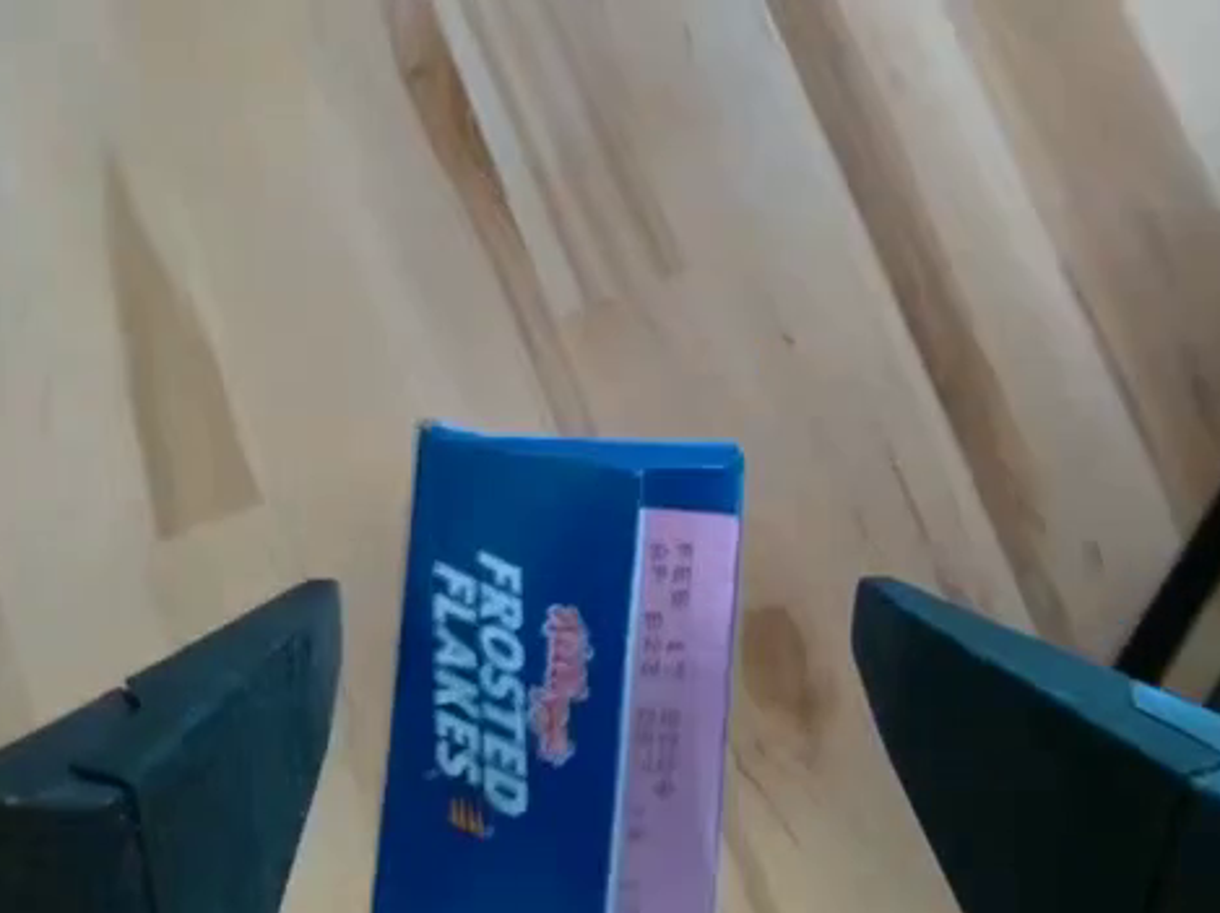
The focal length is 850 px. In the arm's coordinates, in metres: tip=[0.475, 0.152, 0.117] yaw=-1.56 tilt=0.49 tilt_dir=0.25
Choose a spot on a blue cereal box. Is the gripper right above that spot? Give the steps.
Blue cereal box: pixel (552, 802)
Spot straight below the gripper: (612, 614)
Gap right in the image: about -0.007 m
Gap up in the image: about -0.023 m
Image right, in the arm's axes = (cos(yaw), sin(yaw)) = (cos(-1.56), sin(-1.56)) = (0.011, -1.000)
Image up, in the arm's axes = (-sin(yaw), cos(yaw)) = (1.000, 0.011)
Move = gap right * image right + gap up * image up = -0.007 * (0.011, -1.000) + (-0.023) * (1.000, 0.011) = (-0.023, 0.007) m
Goal = tip + move = (0.475, 0.152) + (-0.023, 0.007) = (0.452, 0.159) m
Distance to move = sqrt((-0.023)^2 + 0.007^2) = 0.024 m
Lined up (within 0.02 m)? 0.024 >= 0.02, so no
